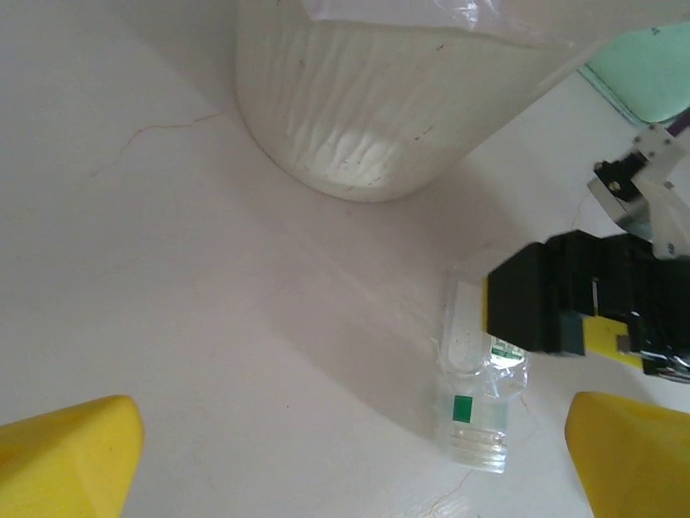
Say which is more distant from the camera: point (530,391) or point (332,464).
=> point (530,391)
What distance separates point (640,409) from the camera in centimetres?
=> 8.1
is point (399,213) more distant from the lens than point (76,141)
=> Yes
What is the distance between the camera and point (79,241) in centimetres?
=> 29.4
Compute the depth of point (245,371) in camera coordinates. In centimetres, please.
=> 30.3
